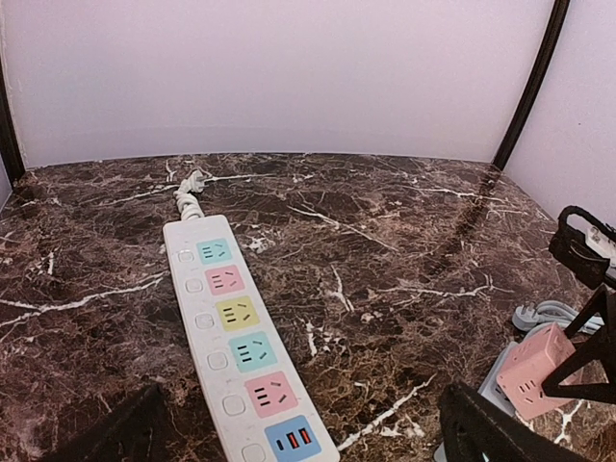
[INFO] closer to viewer pixel column 326, row 378 vs pixel column 446, row 309: Pixel column 326, row 378
[INFO] pixel column 269, row 194 depth estimate: 0.496 m
[INFO] less depth (pixel column 286, row 26 vs pixel column 339, row 412): Pixel column 339, row 412
[INFO] estimated depth of pixel column 170, row 35: 0.437 m
[INFO] pixel column 208, row 346 depth value: 0.262 m
[INFO] Euclidean pixel column 326, row 378–pixel column 446, row 309: 0.184 m
